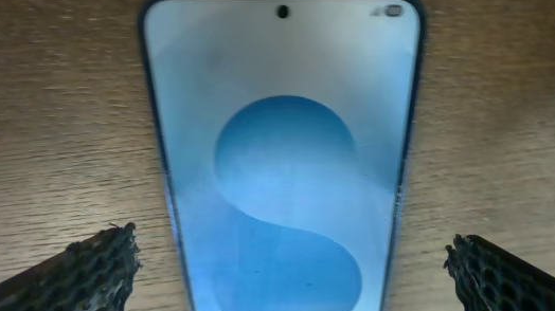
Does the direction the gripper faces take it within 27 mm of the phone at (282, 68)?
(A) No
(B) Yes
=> A
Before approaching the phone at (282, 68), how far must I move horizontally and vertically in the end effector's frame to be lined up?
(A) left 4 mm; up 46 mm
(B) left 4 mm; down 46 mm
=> A
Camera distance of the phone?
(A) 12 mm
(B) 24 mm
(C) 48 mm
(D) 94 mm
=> D
